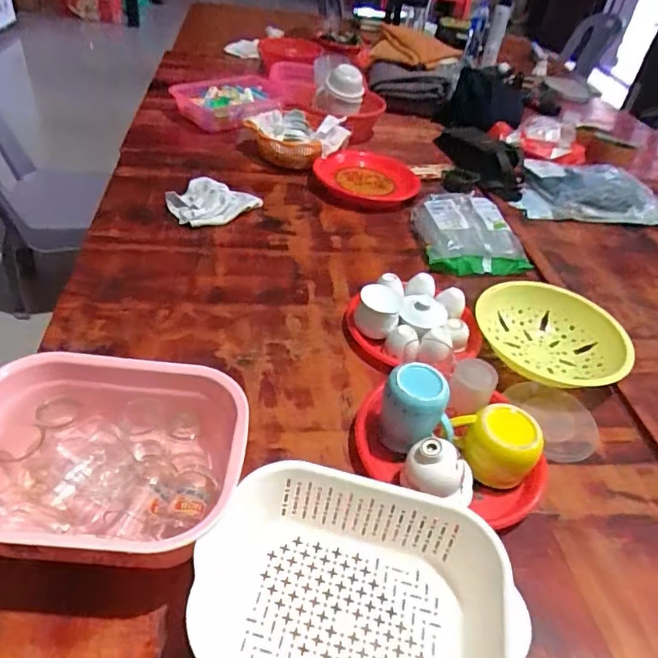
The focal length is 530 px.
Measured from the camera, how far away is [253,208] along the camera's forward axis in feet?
3.83

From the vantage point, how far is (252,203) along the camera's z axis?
117.3 centimetres

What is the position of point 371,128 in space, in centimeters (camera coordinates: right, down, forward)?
(11.8, -56.3, 148.5)

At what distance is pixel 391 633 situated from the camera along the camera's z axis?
0.55m

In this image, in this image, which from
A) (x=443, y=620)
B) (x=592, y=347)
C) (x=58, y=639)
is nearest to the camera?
(x=58, y=639)

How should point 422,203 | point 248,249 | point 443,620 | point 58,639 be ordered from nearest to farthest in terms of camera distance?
point 58,639
point 443,620
point 248,249
point 422,203

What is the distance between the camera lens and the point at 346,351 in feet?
2.86

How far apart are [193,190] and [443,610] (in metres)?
0.96

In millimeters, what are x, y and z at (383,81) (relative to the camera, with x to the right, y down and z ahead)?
(184, -835, 1790)

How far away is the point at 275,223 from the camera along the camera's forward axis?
1.13 metres

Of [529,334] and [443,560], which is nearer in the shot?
[443,560]

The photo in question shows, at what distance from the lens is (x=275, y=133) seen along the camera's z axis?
1318 millimetres

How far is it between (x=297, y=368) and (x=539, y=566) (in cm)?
42.3

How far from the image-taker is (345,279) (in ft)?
3.34

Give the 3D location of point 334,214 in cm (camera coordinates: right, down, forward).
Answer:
(1.3, -26.3, 122.2)

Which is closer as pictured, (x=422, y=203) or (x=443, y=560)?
(x=443, y=560)

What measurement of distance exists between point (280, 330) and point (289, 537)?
36.4cm

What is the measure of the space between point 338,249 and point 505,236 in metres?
0.35

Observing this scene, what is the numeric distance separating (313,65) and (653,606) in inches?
65.85

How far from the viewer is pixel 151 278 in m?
0.96

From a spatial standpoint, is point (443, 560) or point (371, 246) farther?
point (371, 246)

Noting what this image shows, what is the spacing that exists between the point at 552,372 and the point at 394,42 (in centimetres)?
139.1

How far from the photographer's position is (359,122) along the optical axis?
146.1 centimetres
